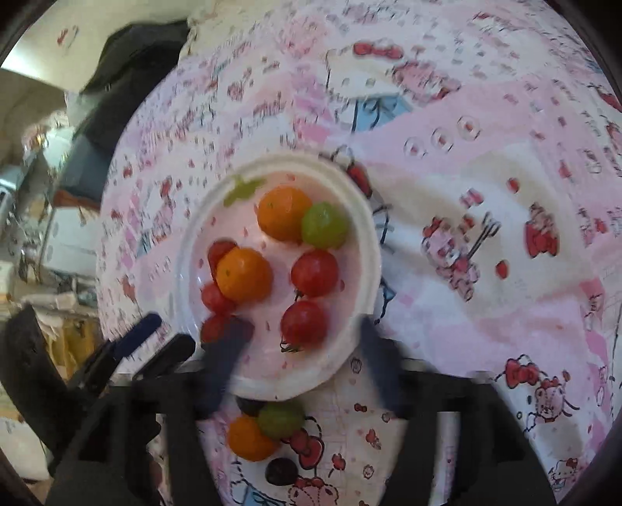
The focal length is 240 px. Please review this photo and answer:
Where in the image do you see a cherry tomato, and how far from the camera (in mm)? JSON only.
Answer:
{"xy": [304, 323], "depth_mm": 150}

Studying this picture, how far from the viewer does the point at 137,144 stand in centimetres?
35.9

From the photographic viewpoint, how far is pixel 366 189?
0.152 meters

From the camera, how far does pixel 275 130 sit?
20.9cm

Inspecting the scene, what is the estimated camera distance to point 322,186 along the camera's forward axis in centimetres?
17.1

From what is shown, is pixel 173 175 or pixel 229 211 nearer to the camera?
pixel 229 211

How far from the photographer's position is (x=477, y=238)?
11.0cm

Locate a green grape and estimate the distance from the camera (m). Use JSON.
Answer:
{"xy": [280, 420], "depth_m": 0.143}

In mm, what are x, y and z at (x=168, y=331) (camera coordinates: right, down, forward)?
(-162, 88, 251)

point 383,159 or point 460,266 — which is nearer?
point 460,266

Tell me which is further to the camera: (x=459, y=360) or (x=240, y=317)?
(x=240, y=317)

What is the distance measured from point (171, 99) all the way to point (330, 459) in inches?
26.13

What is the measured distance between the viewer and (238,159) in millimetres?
223

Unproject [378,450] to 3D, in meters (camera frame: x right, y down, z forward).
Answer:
(0.051, 0.127, 0.115)

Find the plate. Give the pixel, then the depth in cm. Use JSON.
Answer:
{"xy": [361, 249], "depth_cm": 14.6}

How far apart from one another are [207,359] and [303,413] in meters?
0.107

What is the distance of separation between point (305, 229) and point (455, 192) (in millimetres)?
100

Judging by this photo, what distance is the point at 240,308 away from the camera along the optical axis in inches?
8.09

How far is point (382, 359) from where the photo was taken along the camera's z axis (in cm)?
8.7

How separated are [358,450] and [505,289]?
140 mm
